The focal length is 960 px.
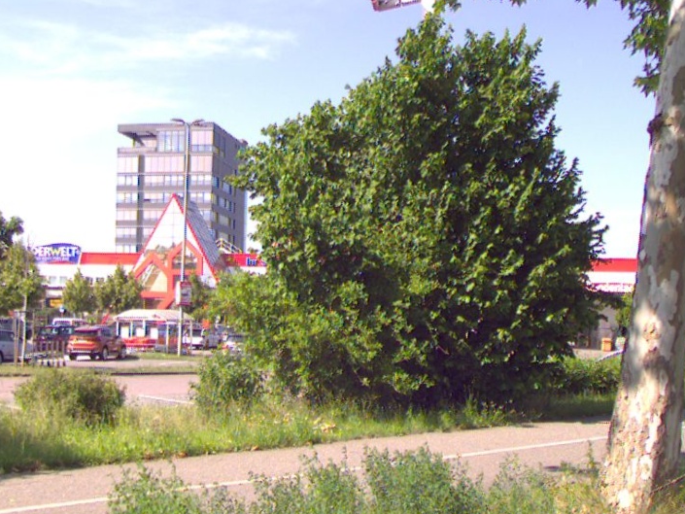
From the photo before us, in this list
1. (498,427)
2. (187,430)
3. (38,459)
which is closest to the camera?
(38,459)

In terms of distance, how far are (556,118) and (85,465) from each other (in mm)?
11595

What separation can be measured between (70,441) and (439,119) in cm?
843

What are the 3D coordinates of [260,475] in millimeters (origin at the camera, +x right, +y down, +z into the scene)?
(-803, 2047, 9234)

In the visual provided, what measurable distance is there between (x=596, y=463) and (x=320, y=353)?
7.60m

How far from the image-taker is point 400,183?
16832 mm

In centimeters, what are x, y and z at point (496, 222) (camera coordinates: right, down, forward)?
(253, -54, 1647)

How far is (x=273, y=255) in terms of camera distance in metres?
14.7

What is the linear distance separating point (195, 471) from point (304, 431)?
2.94 meters

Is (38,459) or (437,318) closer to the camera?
(38,459)

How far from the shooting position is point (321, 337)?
14041 mm

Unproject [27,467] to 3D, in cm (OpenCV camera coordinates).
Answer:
(-317, 203, 935)

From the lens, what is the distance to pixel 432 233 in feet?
51.6

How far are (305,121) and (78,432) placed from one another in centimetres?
889

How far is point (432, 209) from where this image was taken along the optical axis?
1586 cm

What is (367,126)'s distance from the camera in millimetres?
16709

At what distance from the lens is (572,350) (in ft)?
57.9

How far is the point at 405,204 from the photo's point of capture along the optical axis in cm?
1726

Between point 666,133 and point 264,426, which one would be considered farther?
point 264,426

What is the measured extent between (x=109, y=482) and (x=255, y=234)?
6.90 metres

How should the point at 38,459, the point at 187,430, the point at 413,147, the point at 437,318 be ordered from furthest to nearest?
the point at 413,147 > the point at 437,318 > the point at 187,430 > the point at 38,459

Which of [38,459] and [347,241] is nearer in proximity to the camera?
[38,459]

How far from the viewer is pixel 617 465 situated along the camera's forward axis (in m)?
6.77
